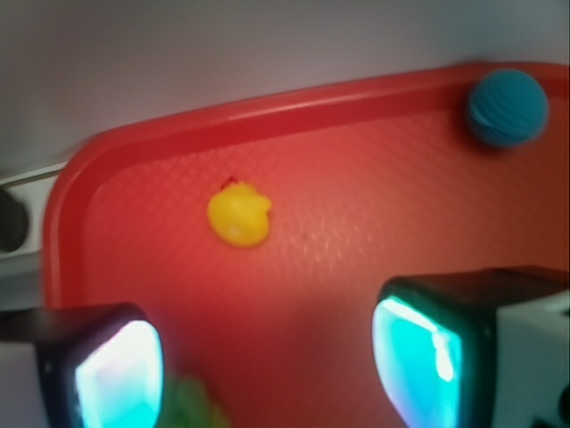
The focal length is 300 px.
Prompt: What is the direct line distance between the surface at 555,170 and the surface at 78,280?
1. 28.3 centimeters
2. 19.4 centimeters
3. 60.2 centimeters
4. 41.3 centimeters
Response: 1. 28.3 centimeters

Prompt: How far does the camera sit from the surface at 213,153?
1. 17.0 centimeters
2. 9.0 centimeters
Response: 1. 17.0 centimeters

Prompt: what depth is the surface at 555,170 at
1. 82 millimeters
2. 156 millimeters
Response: 2. 156 millimeters

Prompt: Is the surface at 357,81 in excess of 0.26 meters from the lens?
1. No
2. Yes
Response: 1. No

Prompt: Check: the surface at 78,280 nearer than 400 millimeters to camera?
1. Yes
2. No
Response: 1. Yes

